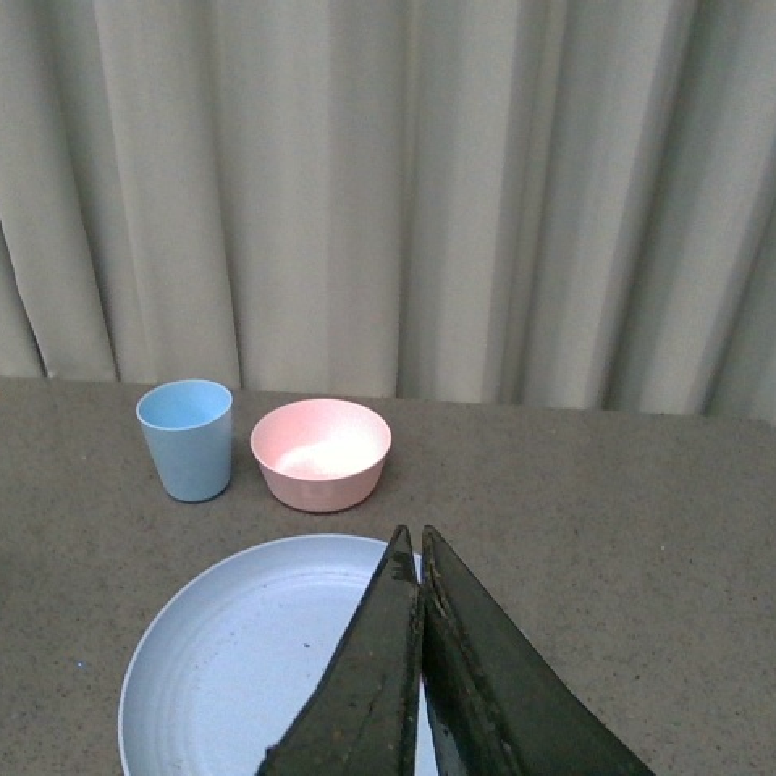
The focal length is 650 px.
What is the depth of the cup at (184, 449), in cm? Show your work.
Real size ≈ 10.5 cm
Edges: (184, 380), (184, 500)
Size in the image = 500 - 380 = 120 px
Distance from the camera = focal length * real size / size in the image = 650 * 10.5 / 120 = 56.9 cm
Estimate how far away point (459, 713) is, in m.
0.072
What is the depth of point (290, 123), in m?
0.561
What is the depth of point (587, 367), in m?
0.667
